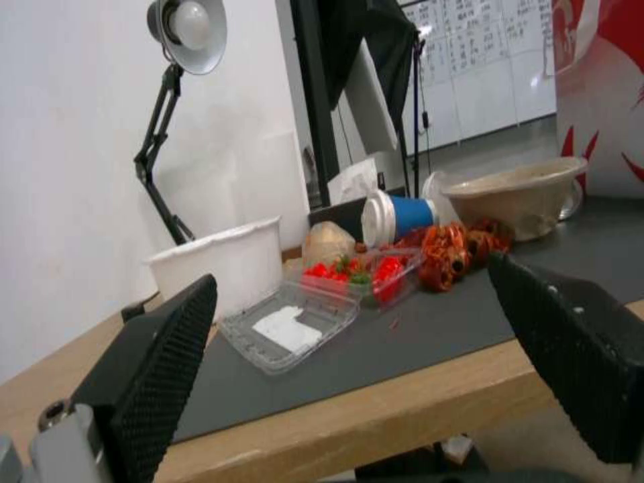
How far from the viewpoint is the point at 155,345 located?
0.083 m

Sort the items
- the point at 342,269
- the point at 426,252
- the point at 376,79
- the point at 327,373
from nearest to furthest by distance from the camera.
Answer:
the point at 327,373
the point at 426,252
the point at 342,269
the point at 376,79

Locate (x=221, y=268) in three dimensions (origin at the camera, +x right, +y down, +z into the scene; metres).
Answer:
(-0.144, 0.022, 0.453)

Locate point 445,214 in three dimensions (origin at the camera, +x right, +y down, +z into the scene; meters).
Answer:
(0.213, -0.044, 0.579)

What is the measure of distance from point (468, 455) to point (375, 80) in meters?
1.076

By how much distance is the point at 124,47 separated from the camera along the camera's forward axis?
0.780 metres

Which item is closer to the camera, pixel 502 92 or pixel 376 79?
pixel 376 79

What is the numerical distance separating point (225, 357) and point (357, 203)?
17.83 inches

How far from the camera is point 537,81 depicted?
2589mm

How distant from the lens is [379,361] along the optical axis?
0.846ft

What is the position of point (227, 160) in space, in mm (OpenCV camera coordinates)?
(-244, -163, 815)

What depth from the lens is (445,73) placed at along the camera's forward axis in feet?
8.369

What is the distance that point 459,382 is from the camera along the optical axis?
0.211m

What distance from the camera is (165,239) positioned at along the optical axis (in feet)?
2.741

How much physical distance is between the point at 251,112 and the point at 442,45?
7.345 feet

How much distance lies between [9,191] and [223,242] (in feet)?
2.421

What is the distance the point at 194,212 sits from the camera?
2.696ft

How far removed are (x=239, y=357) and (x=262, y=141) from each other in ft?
1.669

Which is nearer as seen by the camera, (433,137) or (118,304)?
(118,304)

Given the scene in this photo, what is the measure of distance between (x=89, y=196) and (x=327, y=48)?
79.4 centimetres

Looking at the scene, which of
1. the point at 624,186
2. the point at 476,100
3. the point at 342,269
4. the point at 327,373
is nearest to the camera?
the point at 327,373

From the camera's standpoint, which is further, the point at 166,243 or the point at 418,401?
the point at 166,243

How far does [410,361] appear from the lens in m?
0.246
